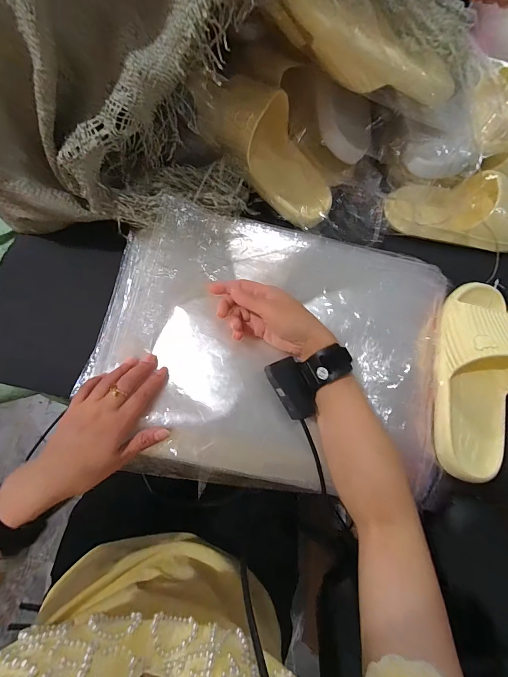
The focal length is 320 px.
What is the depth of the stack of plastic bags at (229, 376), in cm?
37.8
